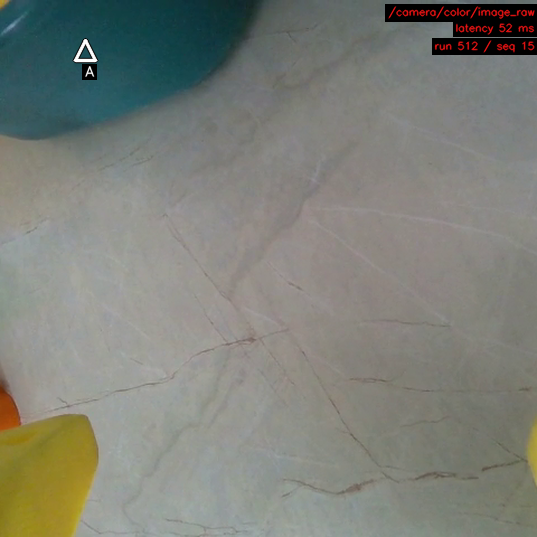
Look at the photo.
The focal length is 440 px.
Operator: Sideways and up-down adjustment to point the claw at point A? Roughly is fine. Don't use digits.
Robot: two inches left and three inches up
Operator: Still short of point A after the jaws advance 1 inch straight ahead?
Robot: yes
